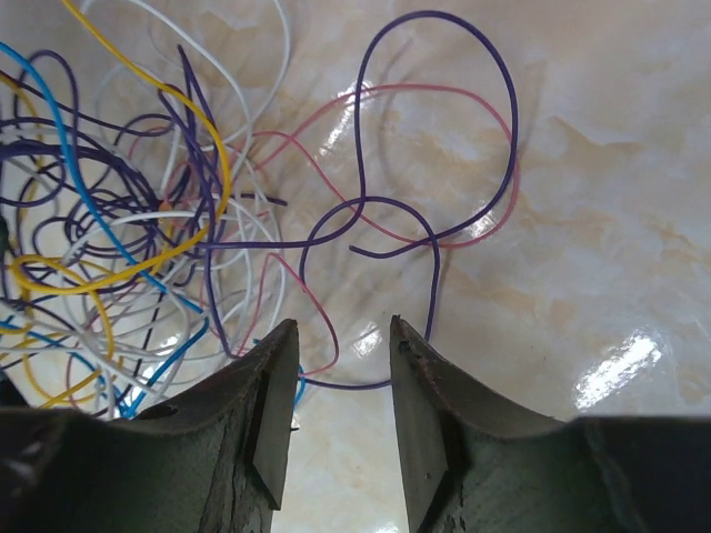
[request] Which sits in front relative to the camera, the spot at pixel (508, 99) or the spot at pixel (136, 184)? Answer in a sentence.
[reply] Between the spot at pixel (508, 99) and the spot at pixel (136, 184), the lens is nearest to the spot at pixel (508, 99).
[request] How far away does the spot at pixel (27, 229) sit from the point where this was shot in centimetres? Round it. Answer in a sentence.
[reply] The spot at pixel (27, 229) is at a depth of 25 centimetres.
[request] Need the closer of the spot at pixel (503, 333) and the spot at pixel (223, 380) to the camera. Answer in a sentence.
[reply] Of the spot at pixel (503, 333) and the spot at pixel (223, 380), the shallower in depth is the spot at pixel (223, 380).
[request] From this vantage point, how far off is the spot at pixel (490, 21) in centimetres? Round it. Answer in a sentence.
[reply] The camera is separated from the spot at pixel (490, 21) by 15 centimetres.
